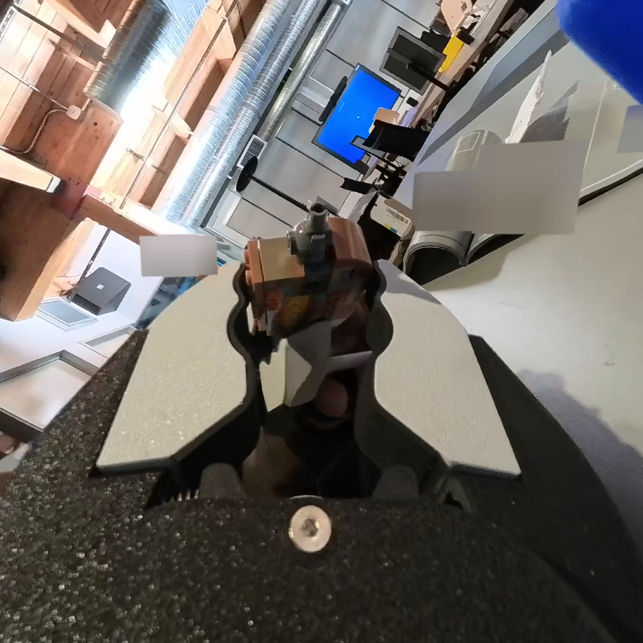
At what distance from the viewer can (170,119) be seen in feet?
12.077

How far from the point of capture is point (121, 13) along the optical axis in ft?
8.905

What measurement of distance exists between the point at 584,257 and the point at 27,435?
123.16 inches

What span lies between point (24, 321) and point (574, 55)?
4177mm

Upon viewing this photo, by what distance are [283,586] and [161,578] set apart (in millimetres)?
16

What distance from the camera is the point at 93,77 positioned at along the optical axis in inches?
85.76

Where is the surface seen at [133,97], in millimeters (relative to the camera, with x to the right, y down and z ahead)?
(-1380, -1657, 2333)

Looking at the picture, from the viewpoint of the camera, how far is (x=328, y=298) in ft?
0.436

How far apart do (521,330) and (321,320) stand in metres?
0.115

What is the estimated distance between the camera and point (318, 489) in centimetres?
30.9

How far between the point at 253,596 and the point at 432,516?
0.027 metres

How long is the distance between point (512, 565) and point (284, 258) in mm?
95

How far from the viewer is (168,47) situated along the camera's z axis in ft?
7.685

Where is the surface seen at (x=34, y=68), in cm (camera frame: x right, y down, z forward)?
(-222.8, -198.2, 241.8)

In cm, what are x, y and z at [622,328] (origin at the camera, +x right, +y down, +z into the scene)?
(11.4, 0.1, 13.7)

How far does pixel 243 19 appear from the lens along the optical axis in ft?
14.239

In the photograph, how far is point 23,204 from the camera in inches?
113.29

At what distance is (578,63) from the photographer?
276 mm
